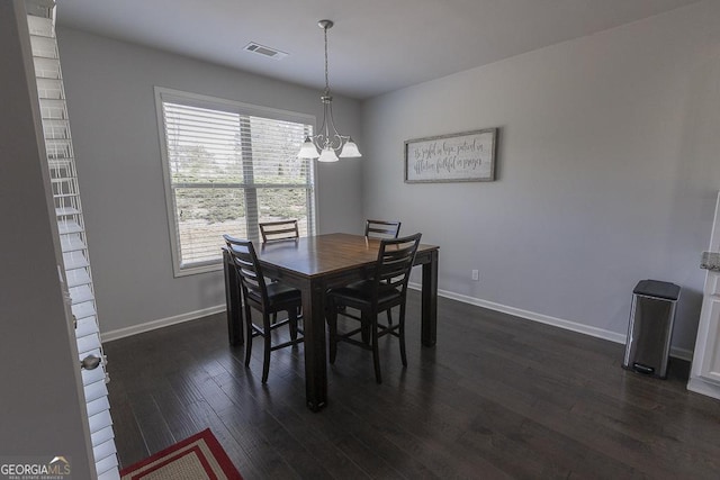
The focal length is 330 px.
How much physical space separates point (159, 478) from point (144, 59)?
10.4 ft

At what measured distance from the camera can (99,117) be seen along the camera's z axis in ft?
8.92

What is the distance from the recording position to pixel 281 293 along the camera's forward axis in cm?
236

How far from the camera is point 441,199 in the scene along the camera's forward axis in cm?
391

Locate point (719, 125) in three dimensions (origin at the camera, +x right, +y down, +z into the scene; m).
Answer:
(2.46, -0.79, 2.26)

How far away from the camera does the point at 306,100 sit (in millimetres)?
4062

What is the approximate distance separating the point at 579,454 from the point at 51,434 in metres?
2.08

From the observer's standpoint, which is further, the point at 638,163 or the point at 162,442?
the point at 638,163

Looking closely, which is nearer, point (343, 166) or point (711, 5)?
point (711, 5)

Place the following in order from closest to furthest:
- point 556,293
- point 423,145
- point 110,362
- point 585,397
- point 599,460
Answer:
point 599,460
point 585,397
point 110,362
point 556,293
point 423,145

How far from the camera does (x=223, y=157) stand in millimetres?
3471

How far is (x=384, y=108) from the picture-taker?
4395mm

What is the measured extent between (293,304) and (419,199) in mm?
2366

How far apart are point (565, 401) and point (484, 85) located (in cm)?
291

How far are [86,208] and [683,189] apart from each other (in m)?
4.63

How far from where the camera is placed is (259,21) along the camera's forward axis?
247cm

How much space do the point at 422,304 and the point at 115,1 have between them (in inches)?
120

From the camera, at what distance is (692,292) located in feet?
8.04

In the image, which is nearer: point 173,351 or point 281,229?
point 173,351

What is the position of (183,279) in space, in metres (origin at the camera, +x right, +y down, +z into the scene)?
(-1.76, 0.39, 3.30)

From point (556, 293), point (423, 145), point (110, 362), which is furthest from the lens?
point (423, 145)

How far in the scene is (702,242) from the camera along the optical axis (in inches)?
94.0

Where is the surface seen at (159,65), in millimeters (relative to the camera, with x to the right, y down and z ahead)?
(-1804, -1567, 2969)
